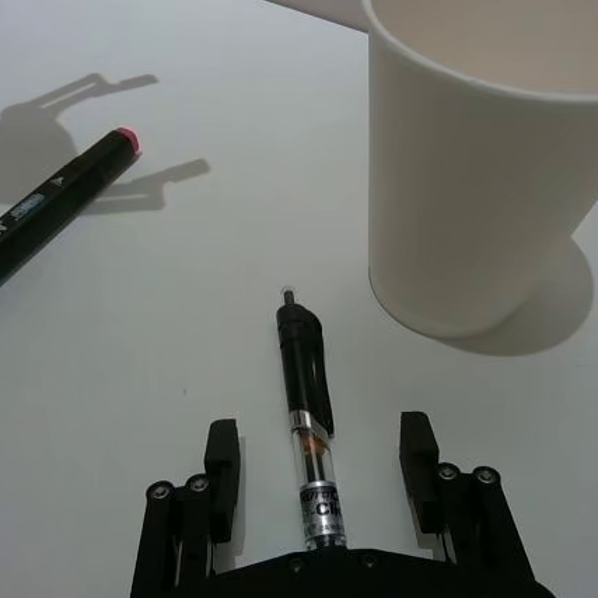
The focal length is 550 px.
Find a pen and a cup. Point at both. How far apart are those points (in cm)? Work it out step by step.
Pen: at (300, 329), depth ≈ 20.6 cm
Cup: at (527, 60), depth ≈ 19.4 cm
Difference in the image plane ≈ 12.5 cm
Depth difference = 20.6 − 19.4 = 1.2 cm
Total distance = √(difference in the image plane² + depth difference²) = √(12.5² + 1.2²) = 12.6 cm
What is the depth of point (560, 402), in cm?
21.2
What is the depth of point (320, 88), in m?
0.331
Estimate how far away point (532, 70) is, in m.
0.195
